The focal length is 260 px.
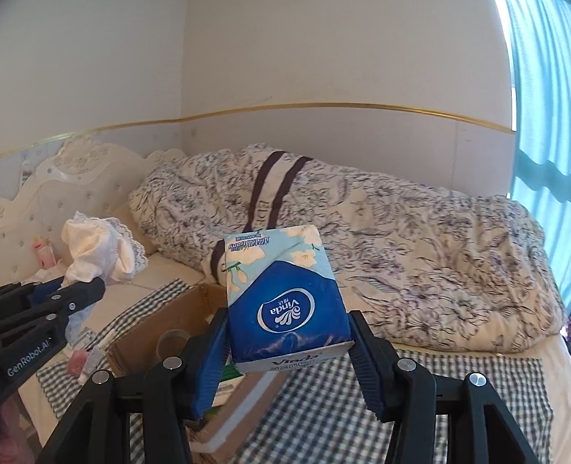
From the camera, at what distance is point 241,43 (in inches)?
50.28

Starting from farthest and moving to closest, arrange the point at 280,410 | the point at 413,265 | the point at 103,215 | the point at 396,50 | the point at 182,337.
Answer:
the point at 103,215 > the point at 396,50 > the point at 413,265 > the point at 182,337 > the point at 280,410

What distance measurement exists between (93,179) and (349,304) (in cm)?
133.9

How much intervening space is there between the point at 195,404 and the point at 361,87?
135.0 centimetres

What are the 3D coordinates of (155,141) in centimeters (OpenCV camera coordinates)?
(-86.5, -61.1, 147.4)

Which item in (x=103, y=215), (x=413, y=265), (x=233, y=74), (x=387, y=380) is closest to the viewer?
(x=387, y=380)

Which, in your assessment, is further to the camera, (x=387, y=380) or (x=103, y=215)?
(x=103, y=215)

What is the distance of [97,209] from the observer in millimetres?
1077

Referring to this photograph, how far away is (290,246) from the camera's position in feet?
0.418

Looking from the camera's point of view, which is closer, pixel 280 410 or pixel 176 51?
pixel 280 410

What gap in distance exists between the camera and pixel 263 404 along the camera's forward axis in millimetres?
322

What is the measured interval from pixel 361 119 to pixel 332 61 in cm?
36.3

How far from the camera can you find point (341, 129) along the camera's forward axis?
1199mm

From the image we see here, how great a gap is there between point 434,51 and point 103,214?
73.43 inches

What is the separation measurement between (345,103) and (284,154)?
0.487m

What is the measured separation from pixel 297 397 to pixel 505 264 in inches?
23.55

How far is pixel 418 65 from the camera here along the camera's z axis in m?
0.917

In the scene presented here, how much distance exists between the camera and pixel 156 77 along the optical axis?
1.365 metres

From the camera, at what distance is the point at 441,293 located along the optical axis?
0.507 metres

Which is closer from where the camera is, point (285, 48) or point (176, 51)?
point (285, 48)

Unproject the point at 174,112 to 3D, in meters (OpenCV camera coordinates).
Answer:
(-0.794, -0.868, 1.582)

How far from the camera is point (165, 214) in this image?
0.855 m

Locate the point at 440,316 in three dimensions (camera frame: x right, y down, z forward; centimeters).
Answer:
(34.2, 18.1, 46.5)
